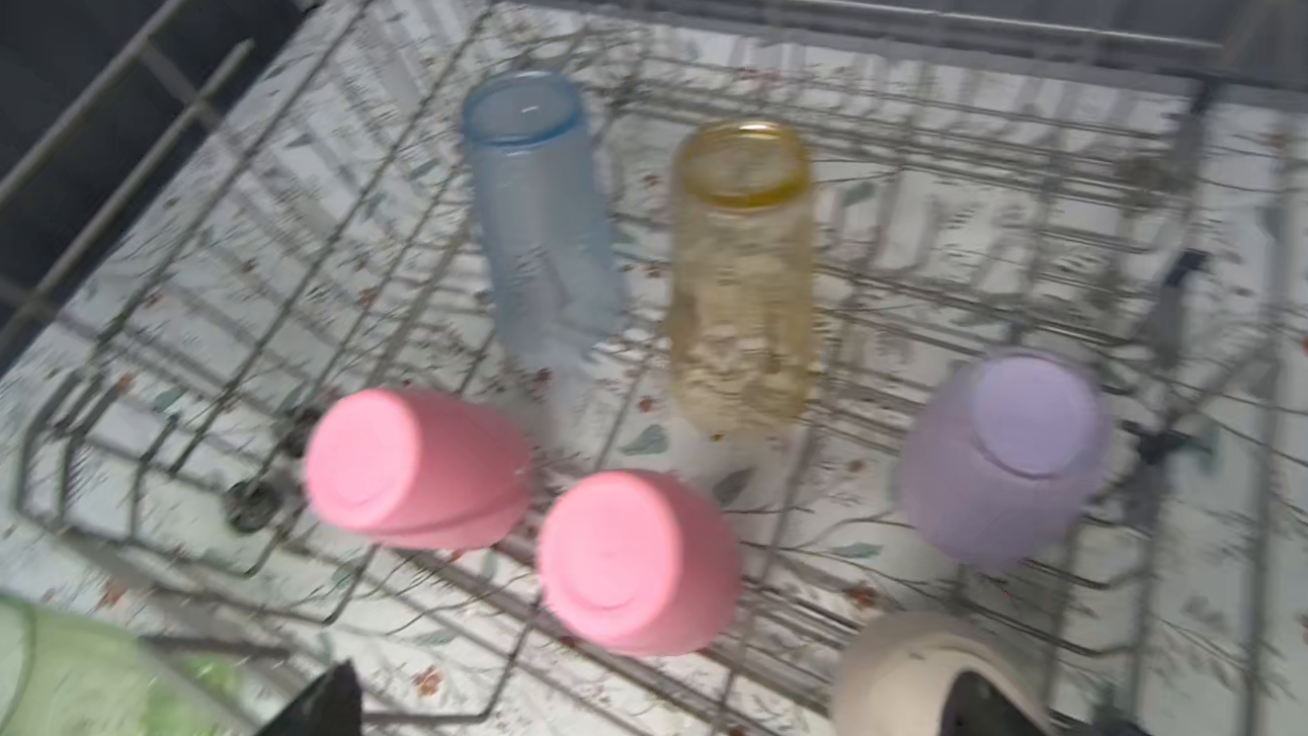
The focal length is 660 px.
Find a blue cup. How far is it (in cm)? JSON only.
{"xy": [543, 229], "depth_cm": 35.3}
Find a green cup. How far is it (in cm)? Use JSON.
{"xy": [17, 702], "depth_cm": 28.0}
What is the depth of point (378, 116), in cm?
63.2
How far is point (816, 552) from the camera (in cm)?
37.7
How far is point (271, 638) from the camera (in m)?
0.416
